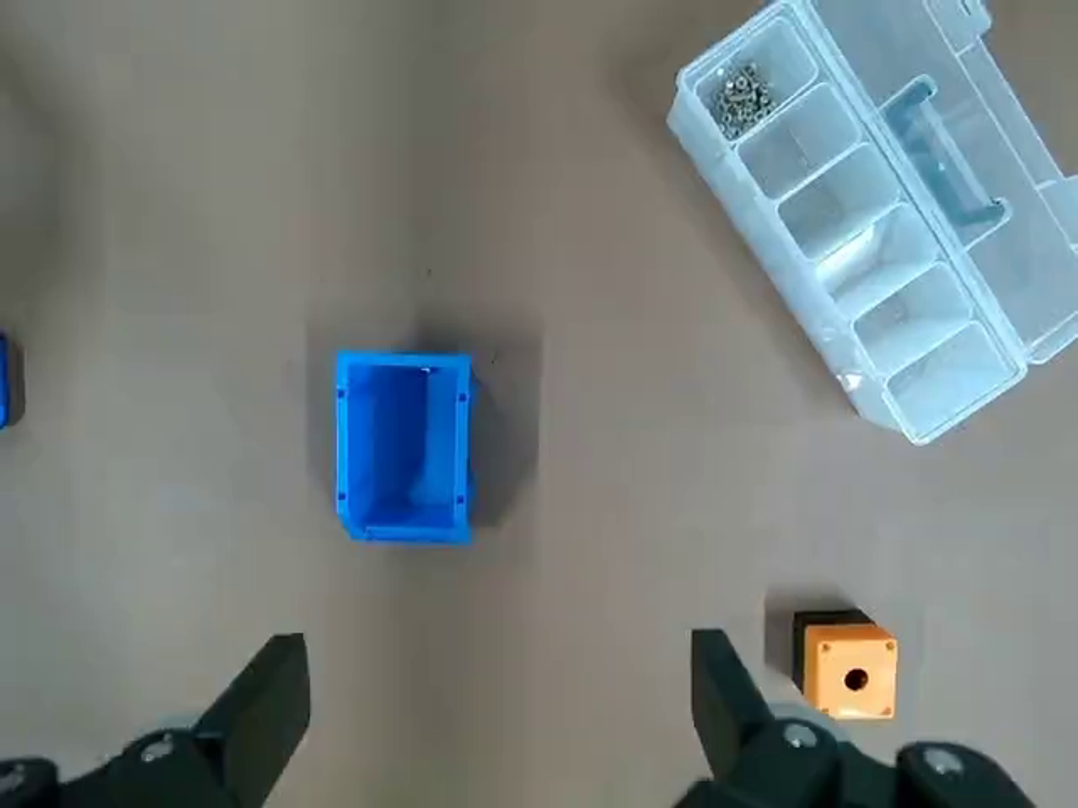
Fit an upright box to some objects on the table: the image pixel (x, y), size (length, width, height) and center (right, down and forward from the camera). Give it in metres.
blue plastic box: [403, 419], [0.174, 0.112, 0.082], [-0.114, 0.040, 0.594] m

